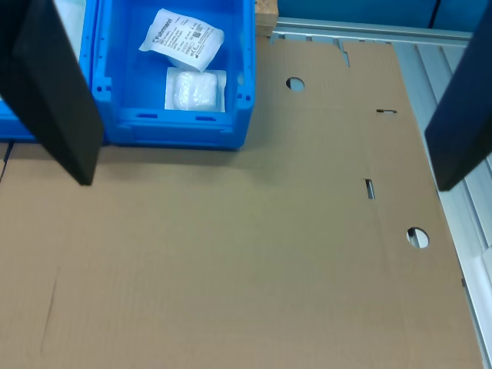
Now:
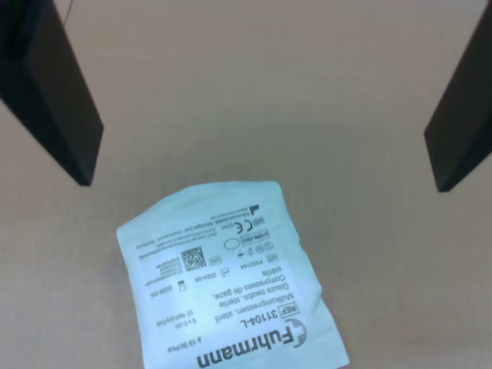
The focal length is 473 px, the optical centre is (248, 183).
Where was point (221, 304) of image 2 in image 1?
out of view
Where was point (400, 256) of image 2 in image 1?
out of view
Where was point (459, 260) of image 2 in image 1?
out of view
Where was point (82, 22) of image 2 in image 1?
[61, 326]
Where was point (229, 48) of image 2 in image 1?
[160, 339]
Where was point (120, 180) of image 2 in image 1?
out of view
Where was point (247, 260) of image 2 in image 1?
out of view
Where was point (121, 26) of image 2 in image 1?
[88, 327]
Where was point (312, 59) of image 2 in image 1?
[214, 344]
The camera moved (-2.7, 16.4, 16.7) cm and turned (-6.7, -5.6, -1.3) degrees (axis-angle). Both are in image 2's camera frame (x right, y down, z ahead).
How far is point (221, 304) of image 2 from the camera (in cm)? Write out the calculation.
In image 1: out of view, so can't triangulate
Depth ~ 17.8 cm
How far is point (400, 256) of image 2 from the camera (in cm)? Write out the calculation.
In image 1: out of view, so can't triangulate
Depth ~ 22.1 cm
